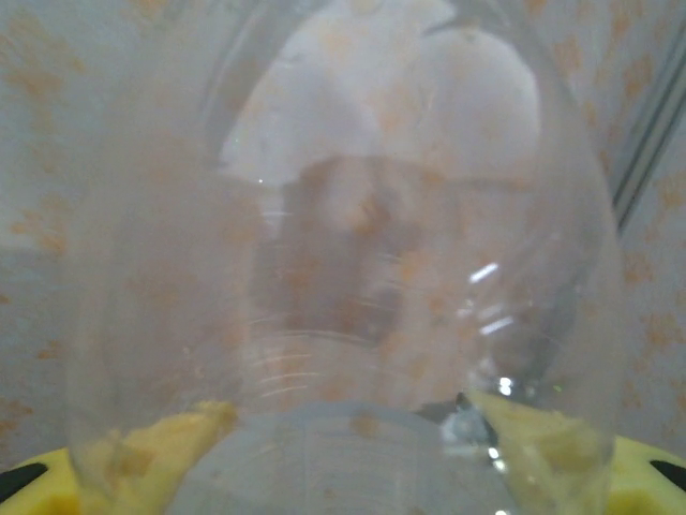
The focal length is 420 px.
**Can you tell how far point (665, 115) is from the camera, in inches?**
22.1 inches

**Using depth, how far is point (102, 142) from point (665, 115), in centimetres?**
67.1 centimetres

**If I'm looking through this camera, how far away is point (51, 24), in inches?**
10.7 inches

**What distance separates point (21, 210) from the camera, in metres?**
0.314 metres

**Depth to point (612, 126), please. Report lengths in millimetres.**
560 millimetres

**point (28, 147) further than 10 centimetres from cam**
Yep

